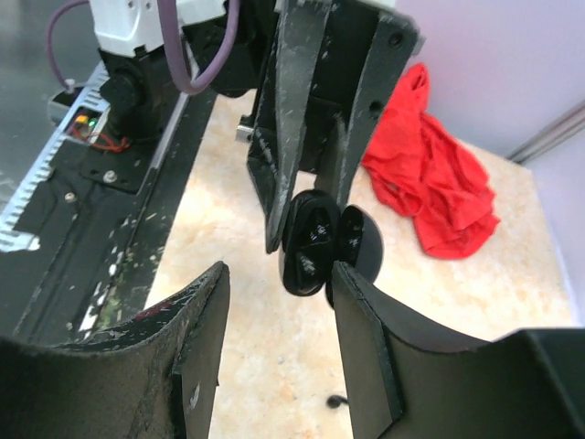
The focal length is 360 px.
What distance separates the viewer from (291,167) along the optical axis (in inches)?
6.70

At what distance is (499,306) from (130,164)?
60.2 centimetres

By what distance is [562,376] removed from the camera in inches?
1.28

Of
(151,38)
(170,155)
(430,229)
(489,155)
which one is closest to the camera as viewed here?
(151,38)

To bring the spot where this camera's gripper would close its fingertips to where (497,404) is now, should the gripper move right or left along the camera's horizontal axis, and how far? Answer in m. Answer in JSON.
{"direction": "right", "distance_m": 0.028}

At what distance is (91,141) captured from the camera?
450mm

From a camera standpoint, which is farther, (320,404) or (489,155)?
(489,155)

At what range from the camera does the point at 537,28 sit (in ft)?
1.97

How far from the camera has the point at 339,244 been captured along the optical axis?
0.513 feet

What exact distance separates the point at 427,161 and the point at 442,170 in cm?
3.4

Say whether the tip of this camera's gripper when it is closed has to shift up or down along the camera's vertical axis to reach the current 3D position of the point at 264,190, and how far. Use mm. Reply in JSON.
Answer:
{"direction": "up", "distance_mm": 38}

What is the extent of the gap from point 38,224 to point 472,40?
2.362ft

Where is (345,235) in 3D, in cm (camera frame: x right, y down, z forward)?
(2.3, 0.6, 15.5)

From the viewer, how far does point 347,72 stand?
18.9 centimetres

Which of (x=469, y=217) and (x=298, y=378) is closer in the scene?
(x=298, y=378)

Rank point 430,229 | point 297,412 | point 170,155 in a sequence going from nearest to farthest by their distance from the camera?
1. point 297,412
2. point 170,155
3. point 430,229

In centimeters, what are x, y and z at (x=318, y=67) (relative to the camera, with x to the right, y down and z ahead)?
(1.4, -8.2, 18.8)

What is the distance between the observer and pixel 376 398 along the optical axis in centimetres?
8.2

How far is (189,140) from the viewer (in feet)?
1.70

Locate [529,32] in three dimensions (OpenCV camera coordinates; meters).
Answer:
(0.407, -0.326, 0.607)

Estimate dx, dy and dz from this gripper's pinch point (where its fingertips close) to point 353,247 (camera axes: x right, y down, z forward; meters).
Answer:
(0.029, -0.010, 0.002)

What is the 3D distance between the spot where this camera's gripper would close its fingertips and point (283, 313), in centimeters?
31.2

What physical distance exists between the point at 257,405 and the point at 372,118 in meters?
0.34

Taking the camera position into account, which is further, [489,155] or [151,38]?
[489,155]

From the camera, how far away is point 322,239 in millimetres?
157

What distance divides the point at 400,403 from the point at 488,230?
0.66m

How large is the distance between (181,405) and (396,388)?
0.152ft
